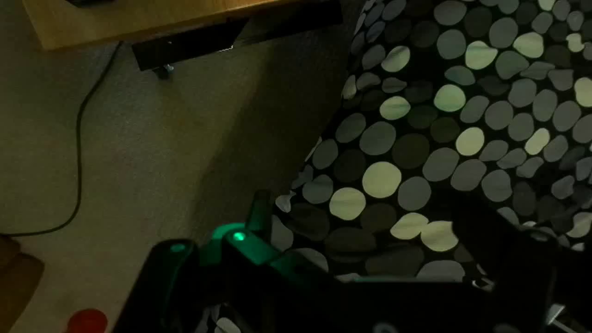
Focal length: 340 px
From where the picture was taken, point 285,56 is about 114.0 cm away.
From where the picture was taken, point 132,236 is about 115.6 cm away.
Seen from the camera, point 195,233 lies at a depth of 121.4 cm.
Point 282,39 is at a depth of 112.4 cm.
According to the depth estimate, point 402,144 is 48.8 cm from the camera.
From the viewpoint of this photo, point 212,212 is 120.9 cm away.
